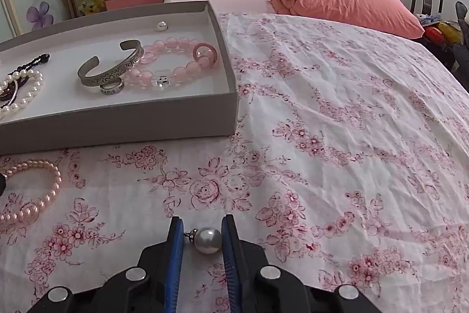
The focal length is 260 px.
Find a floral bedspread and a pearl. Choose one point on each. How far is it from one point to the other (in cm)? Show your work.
Floral bedspread: pixel (366, 172), depth: about 14.6 cm
Pearl: pixel (206, 238), depth: about 11.8 cm
Offset across the image: about 11.1 cm
Depth offset = 14.6 - 11.8 = 2.8 cm
Total distance = sqrt(offset across the image^2 + depth offset^2) = sqrt(11.1^2 + 2.8^2) = 11.4 cm
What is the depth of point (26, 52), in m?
0.281
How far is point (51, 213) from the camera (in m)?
0.135
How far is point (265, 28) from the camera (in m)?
0.289
